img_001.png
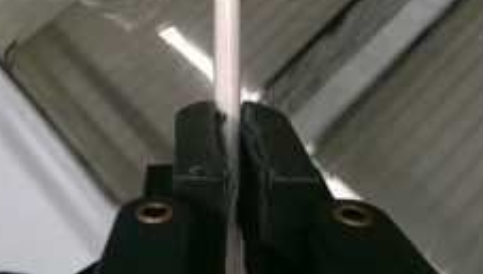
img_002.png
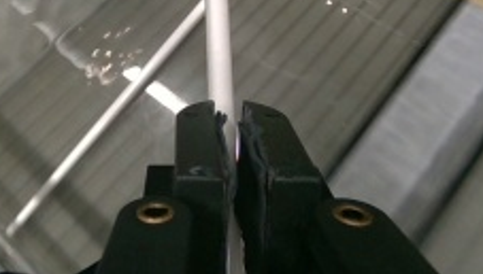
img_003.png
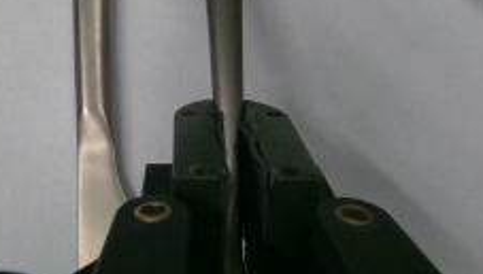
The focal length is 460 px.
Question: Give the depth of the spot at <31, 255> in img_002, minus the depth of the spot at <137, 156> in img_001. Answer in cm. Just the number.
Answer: -5.1

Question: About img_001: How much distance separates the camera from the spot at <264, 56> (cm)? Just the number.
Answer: 26.2

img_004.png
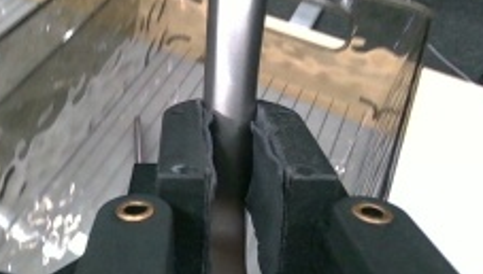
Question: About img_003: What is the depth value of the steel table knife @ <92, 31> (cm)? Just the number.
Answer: 13.1

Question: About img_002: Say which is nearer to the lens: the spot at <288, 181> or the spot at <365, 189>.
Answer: spot at <288, 181>

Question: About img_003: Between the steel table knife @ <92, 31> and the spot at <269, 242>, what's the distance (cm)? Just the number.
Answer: 8.7

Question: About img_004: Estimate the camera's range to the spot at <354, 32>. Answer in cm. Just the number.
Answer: 27.2

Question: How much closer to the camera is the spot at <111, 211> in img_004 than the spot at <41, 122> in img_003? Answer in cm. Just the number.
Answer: 6.0

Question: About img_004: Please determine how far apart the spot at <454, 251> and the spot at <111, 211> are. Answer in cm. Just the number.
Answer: 22.1

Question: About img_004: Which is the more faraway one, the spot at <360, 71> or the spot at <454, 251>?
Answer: spot at <360, 71>

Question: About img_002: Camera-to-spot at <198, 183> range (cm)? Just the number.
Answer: 7.7

